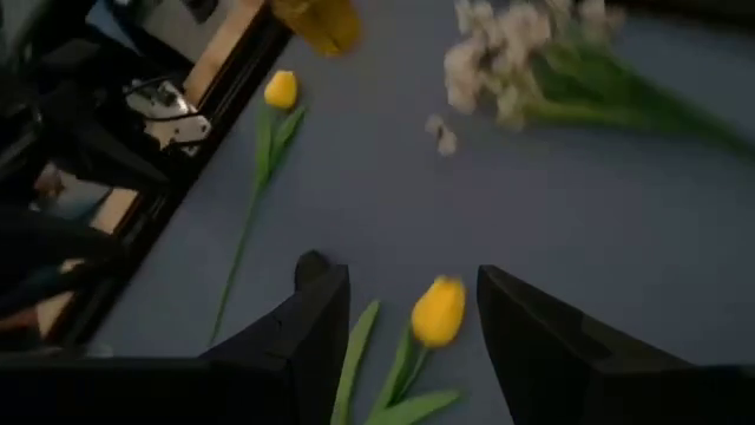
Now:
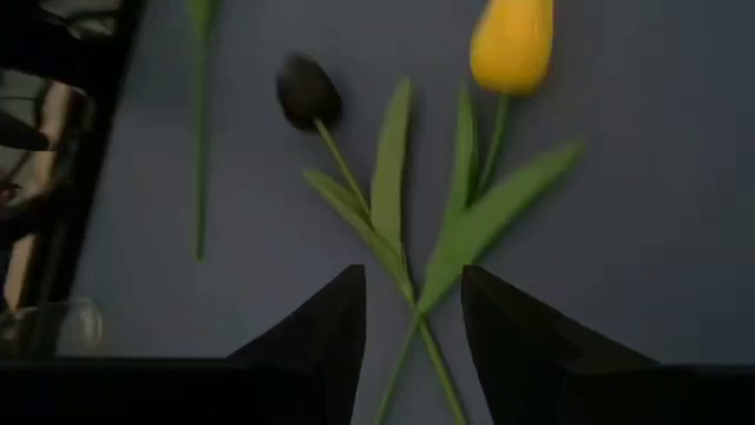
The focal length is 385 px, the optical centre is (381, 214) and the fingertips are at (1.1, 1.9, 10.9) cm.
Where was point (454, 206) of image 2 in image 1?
[382, 401]
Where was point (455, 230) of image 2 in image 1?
[375, 421]
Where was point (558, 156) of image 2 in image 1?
[445, 396]
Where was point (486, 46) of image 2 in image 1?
[420, 315]
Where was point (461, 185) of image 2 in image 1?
[389, 389]
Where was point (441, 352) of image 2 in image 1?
out of view
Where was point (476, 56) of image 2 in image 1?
[414, 317]
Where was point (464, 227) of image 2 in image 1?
[382, 420]
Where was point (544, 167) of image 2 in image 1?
[436, 401]
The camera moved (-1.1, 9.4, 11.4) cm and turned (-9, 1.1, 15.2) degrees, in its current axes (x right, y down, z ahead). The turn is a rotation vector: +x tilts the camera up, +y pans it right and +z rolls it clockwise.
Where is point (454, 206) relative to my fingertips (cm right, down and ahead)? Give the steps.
In image 1: (382, 401)
Lens distortion: small
Without the rotation = (382, 401) rotated by (9, -1.1, -15.2) degrees = (413, 326)
Shift in y = 326 - 206 = 120 px
Pixels from centre = 326 - 214 = 112 px
Depth = (focal length * move down - pixels from centre * move ahead) / shift = (385 * 9.4 - 112 * 11.4) / 120 = (3619 - 1276.8) / 120 = 2342.2 / 120 = 19.5 cm
Right of the camera = (x - centre x) * depth / focal length = (454 - 381) * 19.5 / 385 = 3.7 cm
Down from the camera = (y - centre y) * depth / focal length = (206 - 214) * 19.5 / 385 = -0.4 cm
Offset = (right, down, depth) - fingertips = (3.7, -0.4, 19.5) - (1.1, 1.9, 10.9) = (2.6, -2.3, 8.6) cm
Would closing now pinch that exact spot? no
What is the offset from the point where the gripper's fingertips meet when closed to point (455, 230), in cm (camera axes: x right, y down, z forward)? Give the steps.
In image 1: (375, 421)
Lens distortion: small
Without the rotation = (375, 421) rotated by (9, -1.1, -15.2) degrees = (412, 345)
Shift in y = 345 - 230 = 115 px
Pixels from centre = 345 - 214 = 131 px
Depth = (focal length * move down - pixels from centre * move ahead) / shift = (385 * 9.4 - 131 * 11.4) / 115 = (3619 - 1493.4) / 115 = 2125.6 / 115 = 18.5 cm
Right of the camera = (x - centre x) * depth / focal length = (455 - 381) * 18.5 / 385 = 3.6 cm
Down from the camera = (y - centre y) * depth / focal length = (230 - 214) * 18.5 / 385 = 0.8 cm
Offset = (right, down, depth) - fingertips = (3.6, 0.8, 18.5) - (1.1, 1.9, 10.9) = (2.5, -1.1, 7.6) cm
Would closing now pinch that exact spot? no
